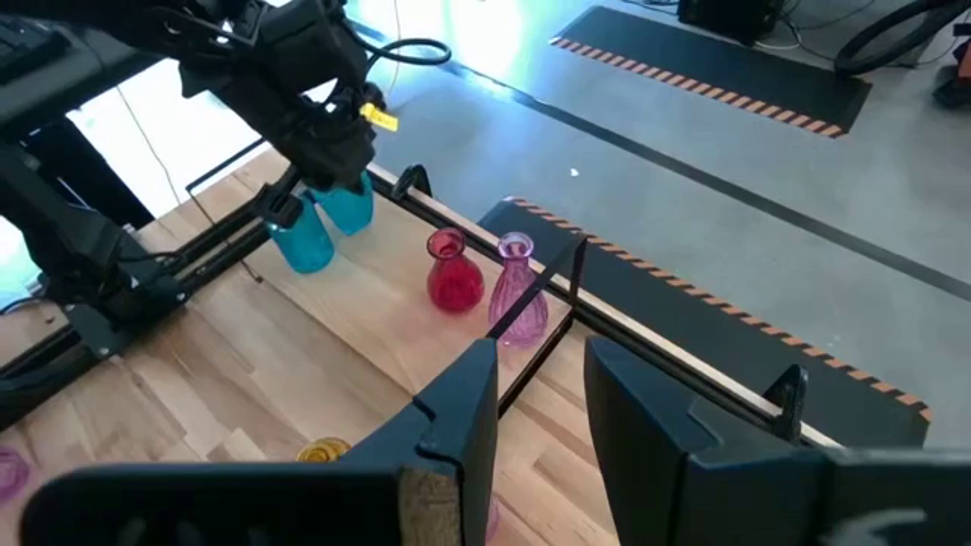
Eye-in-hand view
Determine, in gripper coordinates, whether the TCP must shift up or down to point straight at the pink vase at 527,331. In the tool frame, the vertical direction toward the pink vase at 527,331 is down.
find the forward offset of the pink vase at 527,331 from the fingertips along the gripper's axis The forward offset of the pink vase at 527,331 from the gripper's fingertips along the gripper's axis is 39.3 centimetres.
